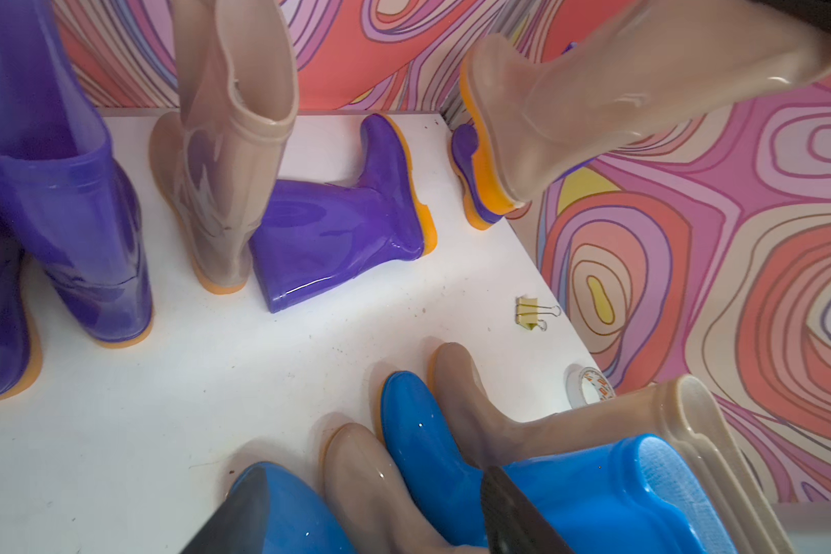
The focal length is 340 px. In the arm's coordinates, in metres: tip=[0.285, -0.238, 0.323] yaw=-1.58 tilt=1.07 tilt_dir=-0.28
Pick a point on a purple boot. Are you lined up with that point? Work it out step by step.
Purple boot: pixel (91, 244)
Where the gripper would land if lowered vertically: (236, 505)
Gap right in the picture ≈ -0.118 m
Gap up in the picture ≈ 0.109 m
Picture right, in the arm's axes = (cos(yaw), sin(yaw)) = (cos(-1.58), sin(-1.58)) = (-0.009, -1.000)
Picture up, in the arm's axes = (-sin(yaw), cos(yaw)) = (1.000, -0.009)
Move = gap right × picture right + gap up × picture up = -0.118 × (-0.009, -1.000) + 0.109 × (1.000, -0.009) = (0.110, 0.117) m
New position = tip + move = (0.285, -0.238) + (0.110, 0.117) = (0.395, -0.121) m
Distance to move = √(0.110² + 0.117²) = 0.161 m
Lined up (within 0.02 m)? 0.161 ≥ 0.02, so no
